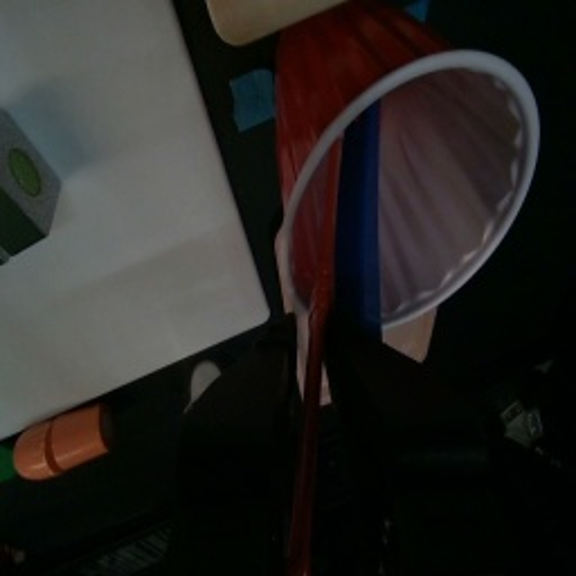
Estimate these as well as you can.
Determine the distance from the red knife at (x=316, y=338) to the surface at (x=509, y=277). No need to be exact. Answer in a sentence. distance from the red knife at (x=316, y=338) to the surface at (x=509, y=277) is roughly 13 inches
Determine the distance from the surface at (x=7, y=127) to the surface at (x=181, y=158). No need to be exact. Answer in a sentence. distance from the surface at (x=7, y=127) to the surface at (x=181, y=158) is roughly 3 inches
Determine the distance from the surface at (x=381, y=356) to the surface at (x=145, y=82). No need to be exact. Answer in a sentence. distance from the surface at (x=381, y=356) to the surface at (x=145, y=82) is roughly 6 inches
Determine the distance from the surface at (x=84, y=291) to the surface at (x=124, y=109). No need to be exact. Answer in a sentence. distance from the surface at (x=84, y=291) to the surface at (x=124, y=109) is roughly 4 inches
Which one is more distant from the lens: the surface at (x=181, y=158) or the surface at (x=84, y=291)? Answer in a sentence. Out of the surface at (x=181, y=158) and the surface at (x=84, y=291), the one further from the camera is the surface at (x=84, y=291).
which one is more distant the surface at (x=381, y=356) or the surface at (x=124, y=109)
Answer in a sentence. Comparing the surface at (x=124, y=109) and the surface at (x=381, y=356), the more distant object is the surface at (x=124, y=109).
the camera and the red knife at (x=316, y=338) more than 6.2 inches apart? No
